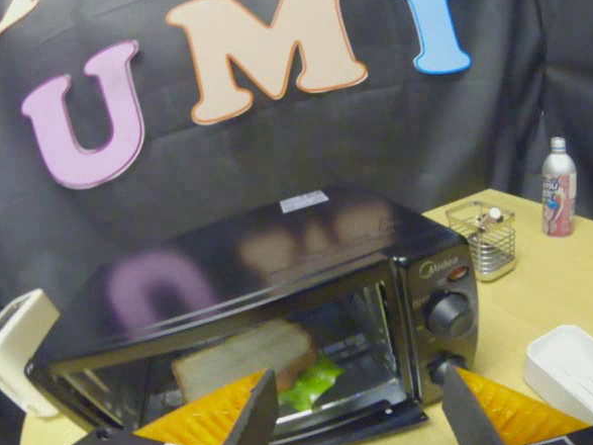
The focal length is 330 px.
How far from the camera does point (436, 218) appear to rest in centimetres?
71.0

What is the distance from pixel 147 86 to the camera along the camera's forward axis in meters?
0.539

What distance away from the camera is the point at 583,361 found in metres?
0.193

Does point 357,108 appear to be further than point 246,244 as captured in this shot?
Yes

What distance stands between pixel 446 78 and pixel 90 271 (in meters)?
0.963

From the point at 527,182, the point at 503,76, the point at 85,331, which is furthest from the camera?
the point at 527,182

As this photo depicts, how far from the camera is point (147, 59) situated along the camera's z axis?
0.518 meters

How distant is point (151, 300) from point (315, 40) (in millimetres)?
616

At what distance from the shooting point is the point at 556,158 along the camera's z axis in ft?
1.386

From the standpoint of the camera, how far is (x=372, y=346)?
254 mm

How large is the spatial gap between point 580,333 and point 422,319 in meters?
0.183

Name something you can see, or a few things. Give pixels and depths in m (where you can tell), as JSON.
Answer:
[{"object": "white tray", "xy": [592, 372], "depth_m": 0.178}, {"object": "food", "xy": [243, 355], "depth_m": 0.242}, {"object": "wire basket", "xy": [482, 239]}, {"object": "bottle", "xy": [559, 188], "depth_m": 0.422}, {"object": "control knobs", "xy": [450, 314], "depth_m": 0.177}, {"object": "toaster oven", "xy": [274, 301], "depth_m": 0.169}]

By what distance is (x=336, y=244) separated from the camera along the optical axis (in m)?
0.214

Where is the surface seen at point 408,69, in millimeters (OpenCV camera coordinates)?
(232, -403, 643)

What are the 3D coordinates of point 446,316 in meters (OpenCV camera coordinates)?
(0.089, 0.065, 0.178)

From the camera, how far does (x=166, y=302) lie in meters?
0.197

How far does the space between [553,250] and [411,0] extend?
2.271 feet

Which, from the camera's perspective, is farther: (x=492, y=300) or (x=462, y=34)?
(x=462, y=34)
